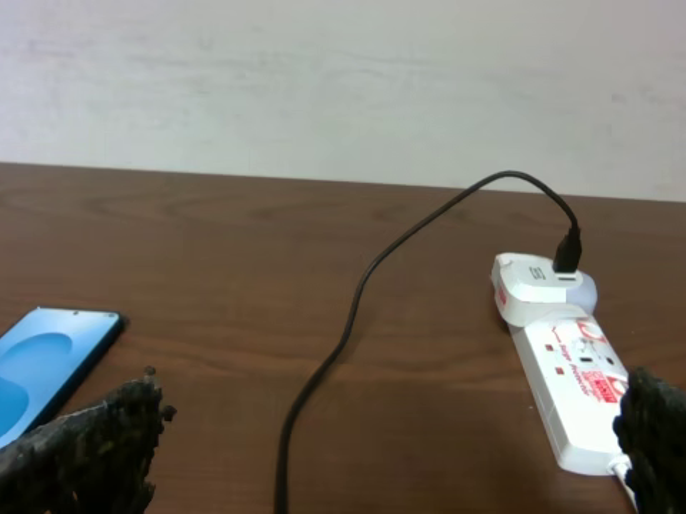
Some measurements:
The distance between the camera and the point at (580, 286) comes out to 0.323 m.
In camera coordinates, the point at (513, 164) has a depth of 0.577 m.
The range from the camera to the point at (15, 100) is 0.604 m.
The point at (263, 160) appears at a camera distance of 0.611 m.
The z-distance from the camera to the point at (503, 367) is 0.327 m.
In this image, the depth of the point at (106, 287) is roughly 0.413 m.
